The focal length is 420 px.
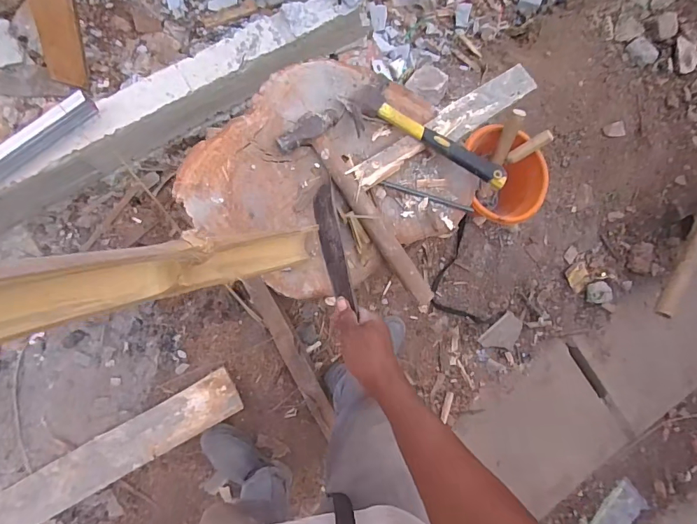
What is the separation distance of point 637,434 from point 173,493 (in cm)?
139.4

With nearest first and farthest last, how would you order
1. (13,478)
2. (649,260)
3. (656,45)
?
(13,478)
(656,45)
(649,260)

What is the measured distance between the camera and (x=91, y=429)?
1.06 m

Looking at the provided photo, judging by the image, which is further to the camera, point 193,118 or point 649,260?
point 649,260

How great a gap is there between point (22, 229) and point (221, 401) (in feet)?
2.09

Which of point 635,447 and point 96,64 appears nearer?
point 96,64

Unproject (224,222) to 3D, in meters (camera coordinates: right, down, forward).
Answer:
(-0.181, -0.057, 0.615)

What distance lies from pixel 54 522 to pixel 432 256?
118.6 centimetres

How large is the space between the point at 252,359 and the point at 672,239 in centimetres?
139.4

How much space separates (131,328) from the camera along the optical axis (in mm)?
1093

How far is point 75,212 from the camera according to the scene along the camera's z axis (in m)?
1.08

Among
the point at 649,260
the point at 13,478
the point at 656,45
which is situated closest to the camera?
the point at 13,478

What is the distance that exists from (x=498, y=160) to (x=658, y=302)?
2.380ft

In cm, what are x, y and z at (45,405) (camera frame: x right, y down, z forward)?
(-75.9, 36.0, 105.9)

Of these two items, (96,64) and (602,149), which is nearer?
(96,64)

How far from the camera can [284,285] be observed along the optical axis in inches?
24.93

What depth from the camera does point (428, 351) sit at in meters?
1.25

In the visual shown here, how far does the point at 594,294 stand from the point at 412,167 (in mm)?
978

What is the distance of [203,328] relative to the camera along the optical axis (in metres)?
1.14

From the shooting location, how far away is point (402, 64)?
4.023 ft

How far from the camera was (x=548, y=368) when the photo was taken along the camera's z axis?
132.9 cm

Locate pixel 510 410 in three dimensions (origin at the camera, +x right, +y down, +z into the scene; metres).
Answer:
(0.495, 0.452, 1.293)

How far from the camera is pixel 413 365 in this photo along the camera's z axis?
1233 mm
